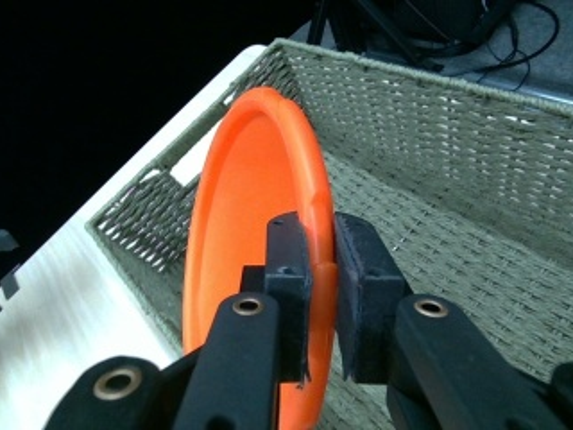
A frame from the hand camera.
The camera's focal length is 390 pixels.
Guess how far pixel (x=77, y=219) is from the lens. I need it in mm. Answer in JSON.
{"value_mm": 559}

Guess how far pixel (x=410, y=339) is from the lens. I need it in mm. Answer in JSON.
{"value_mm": 63}

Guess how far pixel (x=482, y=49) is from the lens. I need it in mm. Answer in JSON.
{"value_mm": 1499}

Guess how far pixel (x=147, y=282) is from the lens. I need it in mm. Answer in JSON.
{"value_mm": 331}

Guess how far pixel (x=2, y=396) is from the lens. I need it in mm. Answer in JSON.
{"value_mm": 433}

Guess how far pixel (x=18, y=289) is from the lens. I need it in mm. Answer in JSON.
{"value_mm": 526}

